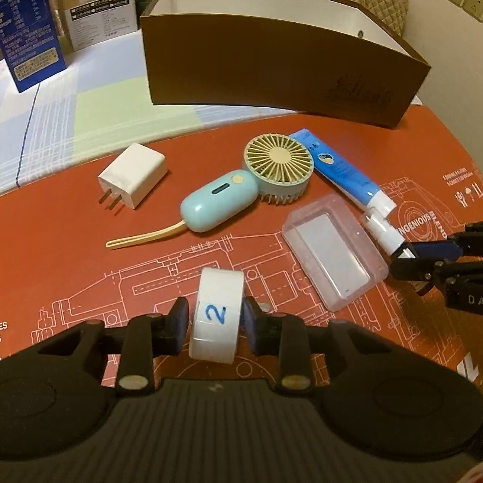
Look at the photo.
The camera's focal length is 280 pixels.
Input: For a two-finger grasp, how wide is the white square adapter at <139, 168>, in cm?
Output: 5.7 centimetres.
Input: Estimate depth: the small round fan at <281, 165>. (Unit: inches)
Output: 8.9 inches.
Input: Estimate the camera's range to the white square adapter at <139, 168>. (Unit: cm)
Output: 23.0 centimetres.
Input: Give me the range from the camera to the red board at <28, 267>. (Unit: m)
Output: 0.206 metres.
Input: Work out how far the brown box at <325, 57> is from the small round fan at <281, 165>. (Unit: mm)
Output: 144 millimetres.
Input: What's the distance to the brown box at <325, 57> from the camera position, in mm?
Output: 235 millimetres.
